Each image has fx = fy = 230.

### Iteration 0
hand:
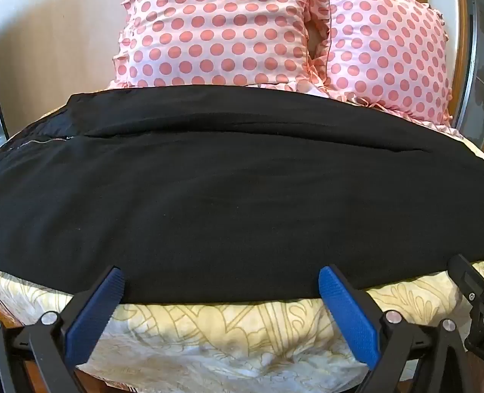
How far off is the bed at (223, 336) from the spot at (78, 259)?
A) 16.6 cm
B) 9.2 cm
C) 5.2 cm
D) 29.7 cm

B) 9.2 cm


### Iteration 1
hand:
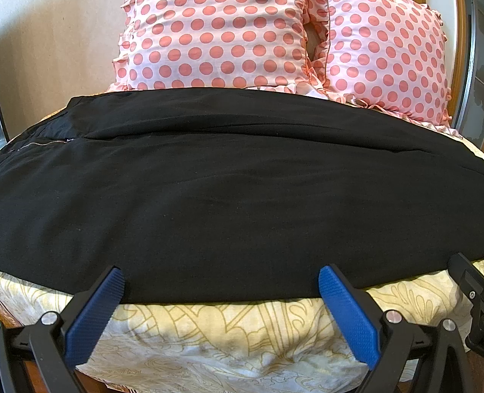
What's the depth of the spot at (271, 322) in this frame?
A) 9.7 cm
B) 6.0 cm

A) 9.7 cm

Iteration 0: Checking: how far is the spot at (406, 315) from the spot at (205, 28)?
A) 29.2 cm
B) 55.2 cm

B) 55.2 cm

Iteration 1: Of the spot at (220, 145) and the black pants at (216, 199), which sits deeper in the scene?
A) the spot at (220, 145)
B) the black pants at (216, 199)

A) the spot at (220, 145)

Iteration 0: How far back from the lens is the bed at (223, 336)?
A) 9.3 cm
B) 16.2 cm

A) 9.3 cm

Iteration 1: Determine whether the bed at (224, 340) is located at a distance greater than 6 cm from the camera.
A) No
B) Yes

B) Yes

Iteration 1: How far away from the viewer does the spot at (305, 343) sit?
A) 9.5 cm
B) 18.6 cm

A) 9.5 cm

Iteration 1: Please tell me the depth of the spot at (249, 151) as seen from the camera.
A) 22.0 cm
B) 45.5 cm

A) 22.0 cm

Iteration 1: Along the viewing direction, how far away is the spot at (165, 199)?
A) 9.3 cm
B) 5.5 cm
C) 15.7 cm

C) 15.7 cm

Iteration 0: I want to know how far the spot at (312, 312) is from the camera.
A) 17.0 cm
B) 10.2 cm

B) 10.2 cm

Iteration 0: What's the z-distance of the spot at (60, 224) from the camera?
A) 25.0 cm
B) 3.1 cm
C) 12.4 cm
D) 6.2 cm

C) 12.4 cm

